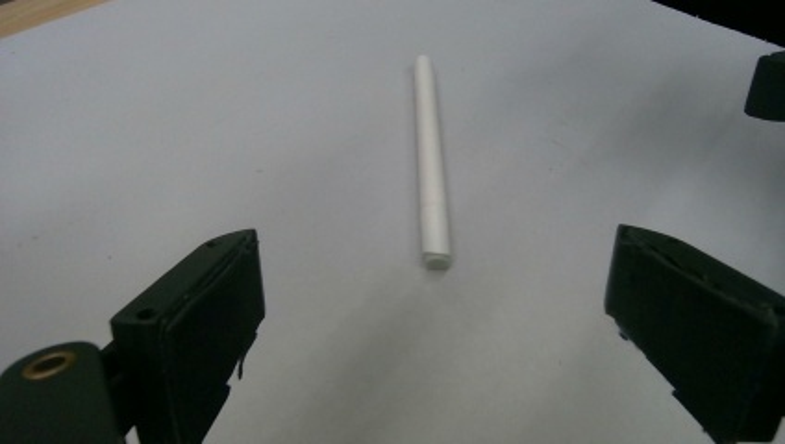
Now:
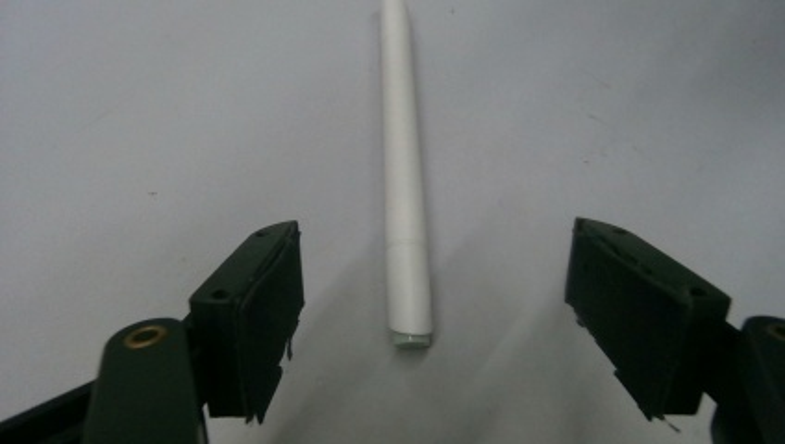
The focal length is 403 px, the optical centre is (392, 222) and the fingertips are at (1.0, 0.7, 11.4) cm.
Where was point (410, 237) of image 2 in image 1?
[436, 200]
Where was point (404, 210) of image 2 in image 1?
[431, 185]
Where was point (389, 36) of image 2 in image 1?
[421, 82]
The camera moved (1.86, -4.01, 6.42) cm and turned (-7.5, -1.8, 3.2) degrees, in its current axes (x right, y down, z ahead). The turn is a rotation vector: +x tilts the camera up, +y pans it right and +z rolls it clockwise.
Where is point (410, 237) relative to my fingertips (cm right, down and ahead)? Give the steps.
Same point in image 1: (436, 200)
Lens distortion: small
Corrected for the turn = (436, 200) rotated by (7.5, 1.8, -3.2) degrees = (447, 143)
Shift in y = 143 − 237 = -94 px
Pixels from centre = 143 − 222 = -79 px
Depth = (focal length × move down − pixels from centre × move ahead) ÷ shift = (403 × (-4.01) − (-79) × 6.42) ÷ (-94) = (-1616.03 − (-507.18)) ÷ (-94) = -1108.85 ÷ (-94) = 11.8 cm
Right of the camera = (x − centre x) × depth ÷ focal length = (410 − 392) × 11.8 ÷ 403 = 0.5 cm
Down from the camera = (y − centre y) × depth ÷ focal length = (237 − 222) × 11.8 ÷ 403 = 0.4 cm
From the fingertips = (right, down, depth) − fingertips = (0.5, 0.4, 11.8) − (1.0, 0.7, 11.4) = (-0.5, -0.3, 0.4) cm
Would closing now pinch that exact spot? maybe
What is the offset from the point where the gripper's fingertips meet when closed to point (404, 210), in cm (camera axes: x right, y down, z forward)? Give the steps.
Same point in image 1: (431, 185)
Lens distortion: small
Corrected for the turn = (431, 185) rotated by (7.5, 1.8, -3.2) degrees = (441, 128)
Shift in y = 128 − 210 = -82 px
Pixels from centre = 128 − 222 = -94 px
Depth = (focal length × move down − pixels from centre × move ahead) ÷ shift = (403 × (-4.01) − (-94) × 6.42) ÷ (-82) = (-1616.03 − (-603.48)) ÷ (-82) = -1012.55 ÷ (-82) = 12.3 cm
Right of the camera = (x − centre x) × depth ÷ focal length = (404 − 392) × 12.3 ÷ 403 = 0.4 cm
Down from the camera = (y − centre y) × depth ÷ focal length = (210 − 222) × 12.3 ÷ 403 = -0.4 cm
From the fingertips = (right, down, depth) − fingertips = (0.4, -0.4, 12.3) − (1.0, 0.7, 11.4) = (-0.6, -1.1, 0.9) cm
Would closing now pinch that exact spot? maybe
